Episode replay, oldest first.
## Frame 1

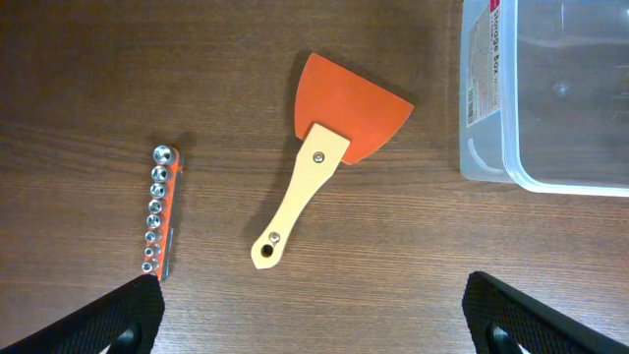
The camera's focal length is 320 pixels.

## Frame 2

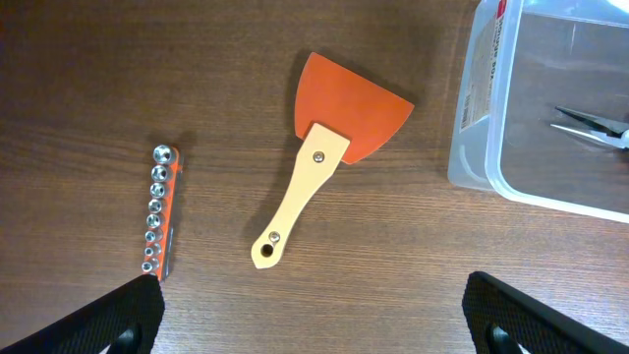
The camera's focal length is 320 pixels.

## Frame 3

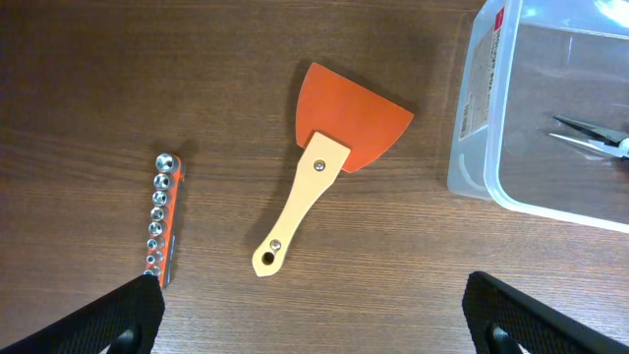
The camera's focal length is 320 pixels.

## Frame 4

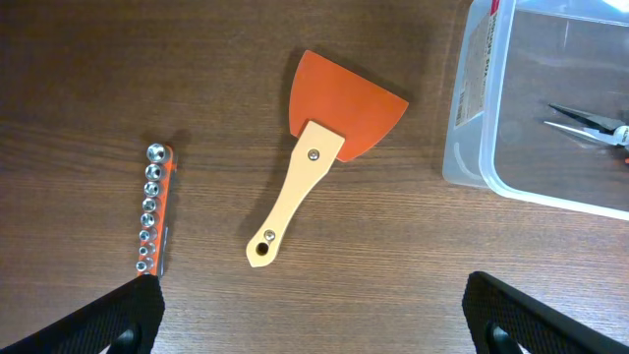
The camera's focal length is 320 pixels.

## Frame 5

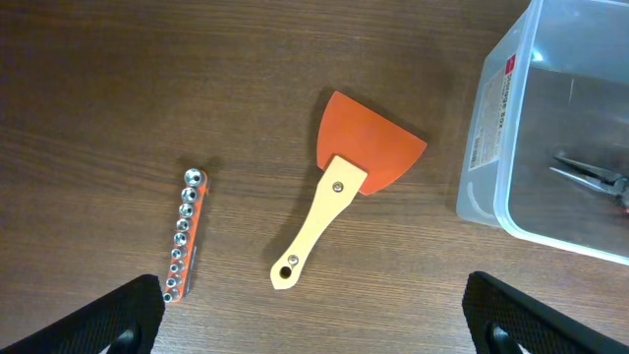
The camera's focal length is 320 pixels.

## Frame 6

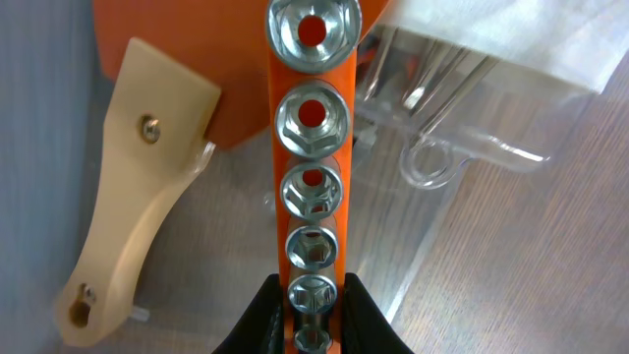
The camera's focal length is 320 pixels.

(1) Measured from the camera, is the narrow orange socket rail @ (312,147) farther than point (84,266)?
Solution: No
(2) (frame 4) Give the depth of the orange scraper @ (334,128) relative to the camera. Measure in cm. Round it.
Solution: 27 cm
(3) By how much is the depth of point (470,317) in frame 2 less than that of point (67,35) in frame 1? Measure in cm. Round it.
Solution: 21 cm
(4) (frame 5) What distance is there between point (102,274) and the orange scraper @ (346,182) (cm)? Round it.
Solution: 25 cm
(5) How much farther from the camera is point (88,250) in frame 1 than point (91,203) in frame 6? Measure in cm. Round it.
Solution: 15 cm
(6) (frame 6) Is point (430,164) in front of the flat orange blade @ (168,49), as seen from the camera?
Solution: No
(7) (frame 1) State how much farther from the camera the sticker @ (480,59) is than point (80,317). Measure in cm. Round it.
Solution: 16 cm
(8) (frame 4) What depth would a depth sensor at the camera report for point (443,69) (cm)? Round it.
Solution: 28 cm
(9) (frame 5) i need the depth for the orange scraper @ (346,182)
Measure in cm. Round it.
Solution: 29 cm
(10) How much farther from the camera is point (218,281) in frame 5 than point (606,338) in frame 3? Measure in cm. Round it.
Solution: 23 cm
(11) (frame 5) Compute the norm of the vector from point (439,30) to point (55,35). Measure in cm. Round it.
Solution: 40 cm
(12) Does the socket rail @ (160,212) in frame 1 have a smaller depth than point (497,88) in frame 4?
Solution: No
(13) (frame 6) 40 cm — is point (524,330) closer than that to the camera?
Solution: Yes
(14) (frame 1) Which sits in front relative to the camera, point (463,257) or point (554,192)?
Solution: Point (554,192)
